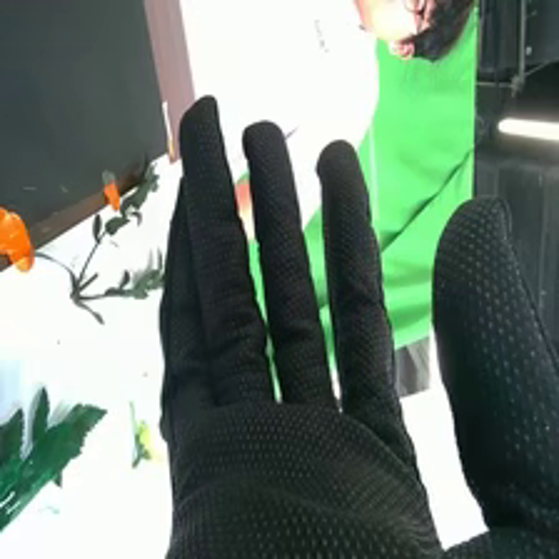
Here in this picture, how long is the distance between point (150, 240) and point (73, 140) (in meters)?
0.082

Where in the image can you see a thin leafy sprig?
(81,290)

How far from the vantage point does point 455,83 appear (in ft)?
3.807

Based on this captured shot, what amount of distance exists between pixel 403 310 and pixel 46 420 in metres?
1.363

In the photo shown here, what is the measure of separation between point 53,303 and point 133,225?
0.084 meters

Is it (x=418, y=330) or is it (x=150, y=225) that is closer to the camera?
(x=150, y=225)

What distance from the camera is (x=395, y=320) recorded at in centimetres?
135.8

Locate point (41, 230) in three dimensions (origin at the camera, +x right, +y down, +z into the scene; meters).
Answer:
(-0.137, -0.015, 0.158)

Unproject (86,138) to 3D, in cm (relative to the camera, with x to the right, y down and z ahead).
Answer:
(-13.9, -5.6, 19.8)

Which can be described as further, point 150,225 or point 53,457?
point 150,225

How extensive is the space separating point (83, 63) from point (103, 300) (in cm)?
9.8

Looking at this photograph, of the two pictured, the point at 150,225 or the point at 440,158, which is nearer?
the point at 150,225

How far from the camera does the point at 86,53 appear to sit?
20.5 centimetres

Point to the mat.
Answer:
(76,93)

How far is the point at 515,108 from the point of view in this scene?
1603mm

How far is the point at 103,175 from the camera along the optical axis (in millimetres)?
211

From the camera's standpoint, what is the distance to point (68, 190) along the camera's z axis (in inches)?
7.04

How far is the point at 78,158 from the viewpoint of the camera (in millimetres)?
189

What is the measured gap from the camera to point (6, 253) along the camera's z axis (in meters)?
0.139
